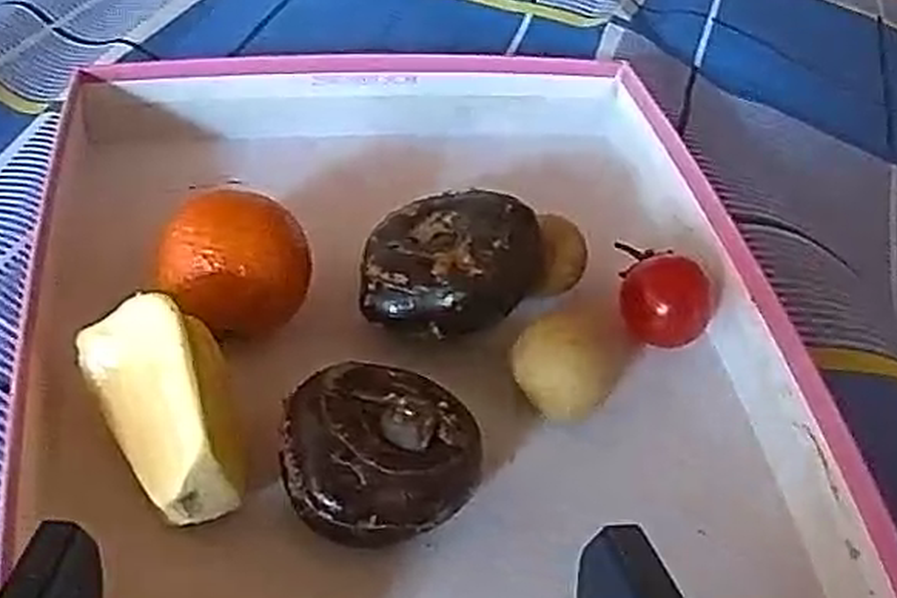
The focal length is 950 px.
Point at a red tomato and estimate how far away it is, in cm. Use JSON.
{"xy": [665, 295], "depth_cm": 24.6}
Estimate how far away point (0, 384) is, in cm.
23.3
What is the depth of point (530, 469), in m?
0.225
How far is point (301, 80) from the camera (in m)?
0.304
